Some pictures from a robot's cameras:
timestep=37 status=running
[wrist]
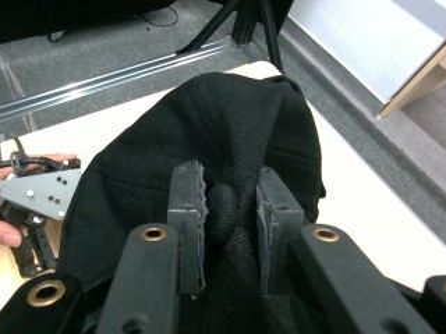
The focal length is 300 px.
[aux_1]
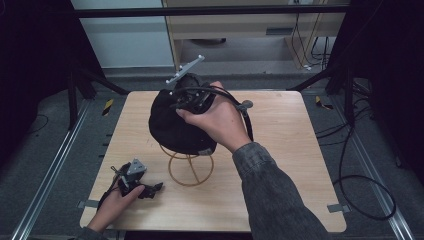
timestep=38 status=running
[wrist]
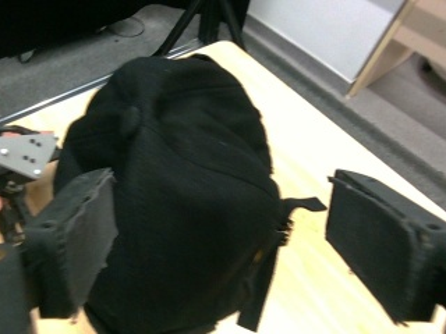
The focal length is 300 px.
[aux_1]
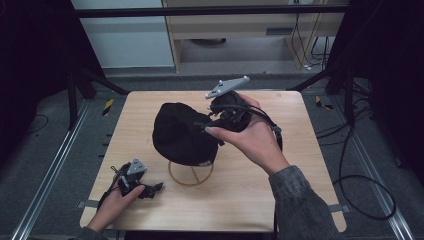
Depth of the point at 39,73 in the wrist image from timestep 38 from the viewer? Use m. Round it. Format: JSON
{"result_m": 1.4}
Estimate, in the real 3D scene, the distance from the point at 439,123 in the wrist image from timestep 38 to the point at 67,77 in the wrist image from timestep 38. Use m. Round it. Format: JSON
{"result_m": 1.8}
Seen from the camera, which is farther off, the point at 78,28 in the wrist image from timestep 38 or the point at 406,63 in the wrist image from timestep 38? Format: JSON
{"result": "point at 406,63 in the wrist image from timestep 38"}
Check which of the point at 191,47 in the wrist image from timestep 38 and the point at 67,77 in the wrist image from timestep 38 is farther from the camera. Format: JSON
{"result": "point at 191,47 in the wrist image from timestep 38"}
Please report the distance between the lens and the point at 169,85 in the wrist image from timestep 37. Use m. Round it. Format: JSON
{"result_m": 1.4}
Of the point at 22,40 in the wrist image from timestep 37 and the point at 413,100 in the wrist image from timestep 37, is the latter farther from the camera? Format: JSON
{"result": true}
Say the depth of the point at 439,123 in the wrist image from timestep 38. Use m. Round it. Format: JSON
{"result_m": 1.6}
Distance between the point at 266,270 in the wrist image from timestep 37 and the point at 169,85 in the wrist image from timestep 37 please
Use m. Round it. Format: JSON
{"result_m": 1.4}
